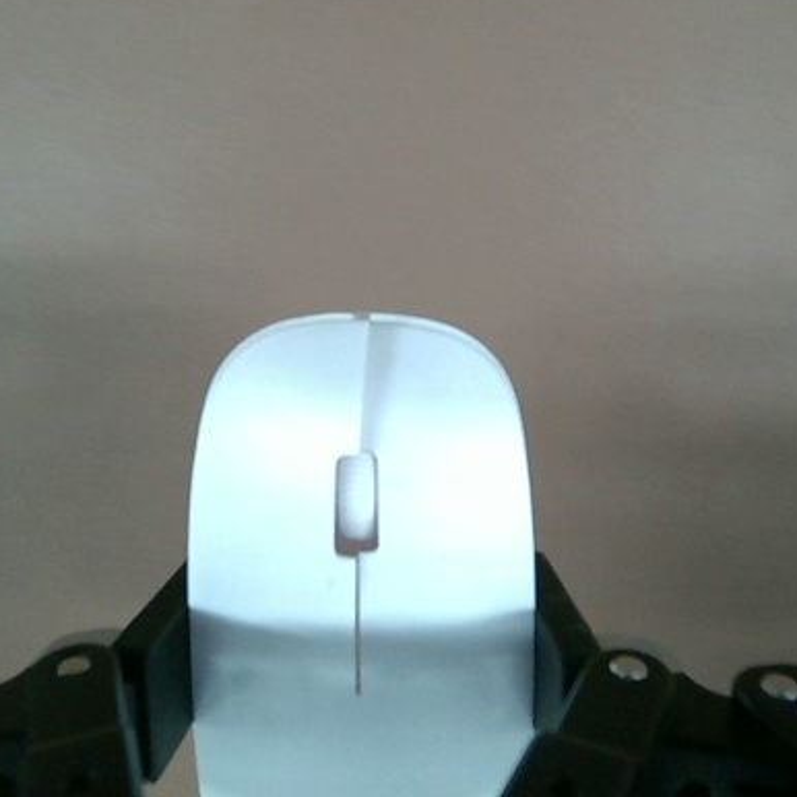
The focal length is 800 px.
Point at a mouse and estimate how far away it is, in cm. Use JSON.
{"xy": [364, 579], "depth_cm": 12.6}
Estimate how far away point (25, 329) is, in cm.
30.9
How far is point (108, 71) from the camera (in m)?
0.300
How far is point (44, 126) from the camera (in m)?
0.302
